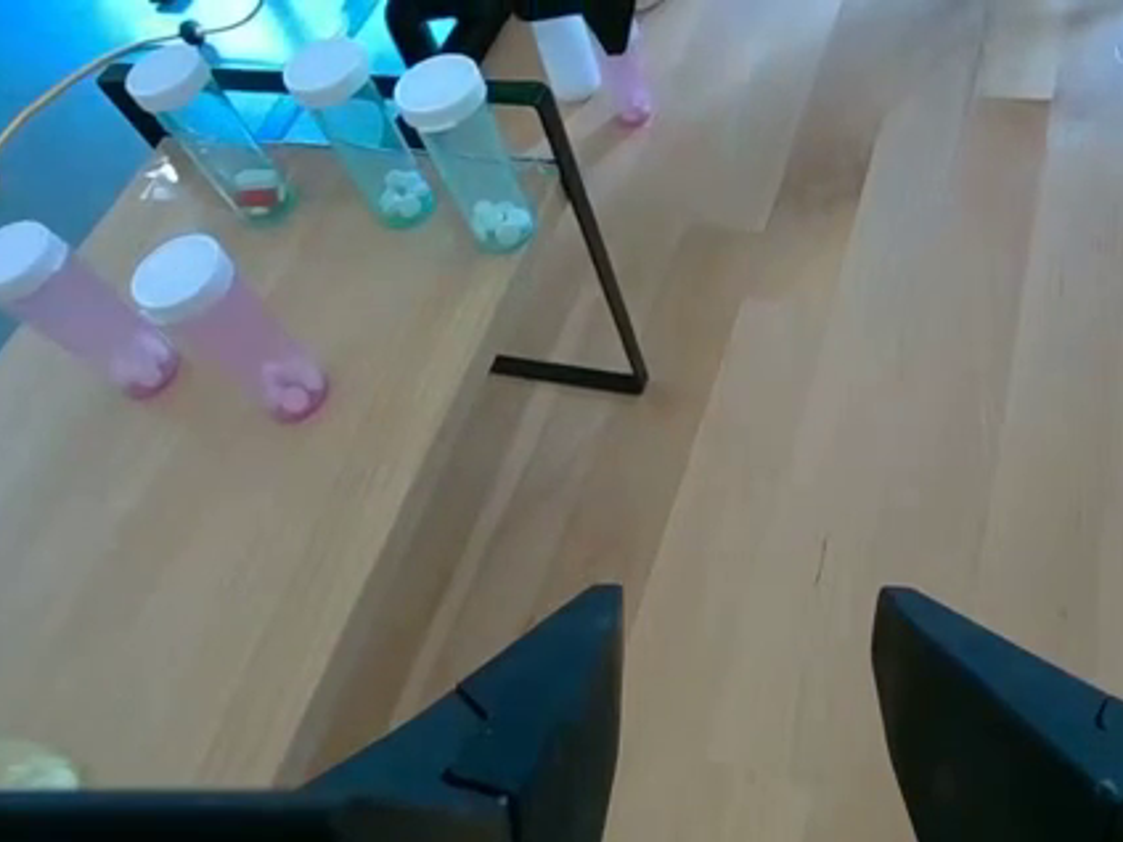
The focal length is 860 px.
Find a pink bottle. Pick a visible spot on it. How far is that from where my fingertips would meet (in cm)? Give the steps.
Where the fingertips would meet: pixel (751, 634), depth ~ 11.0 cm
Pink bottle: pixel (43, 287), depth ~ 25.7 cm
Ahead = object depth - fingertip depth = 25.7 - 11.0 = 14.7 cm
Right of the fingertips ~ -20.1 cm
Down from the fingertips ~ -7.9 cm
Distance = sqrt(ahead**2 + right**2 + down**2) = sqrt(14.7**2 + (-20.1)**2 + (-7.9)**2) = 26.1 cm
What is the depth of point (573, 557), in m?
0.409
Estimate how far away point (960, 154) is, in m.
0.490
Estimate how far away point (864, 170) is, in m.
0.497
